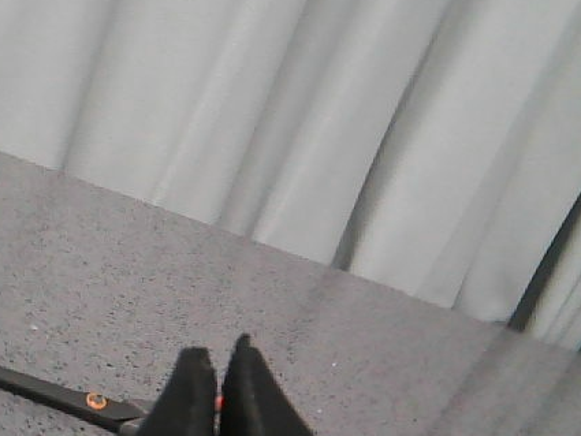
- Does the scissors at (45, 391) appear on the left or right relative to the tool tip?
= left
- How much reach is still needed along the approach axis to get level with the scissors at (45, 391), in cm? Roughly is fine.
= 19
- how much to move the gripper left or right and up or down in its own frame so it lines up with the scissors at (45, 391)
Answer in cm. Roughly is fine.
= left: 9, down: 14
